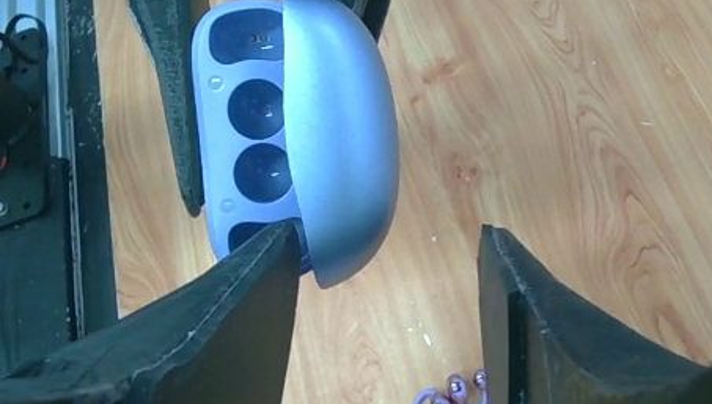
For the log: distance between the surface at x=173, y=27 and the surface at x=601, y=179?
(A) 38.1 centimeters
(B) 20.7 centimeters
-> A
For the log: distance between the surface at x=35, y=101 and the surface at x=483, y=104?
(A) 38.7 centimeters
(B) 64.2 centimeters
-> A
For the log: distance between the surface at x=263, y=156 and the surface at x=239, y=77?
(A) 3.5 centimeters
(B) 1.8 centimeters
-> B
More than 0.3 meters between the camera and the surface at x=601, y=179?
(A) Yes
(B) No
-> A
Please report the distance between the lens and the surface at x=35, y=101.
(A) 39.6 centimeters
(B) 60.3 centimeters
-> B
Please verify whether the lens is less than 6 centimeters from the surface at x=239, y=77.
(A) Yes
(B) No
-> B
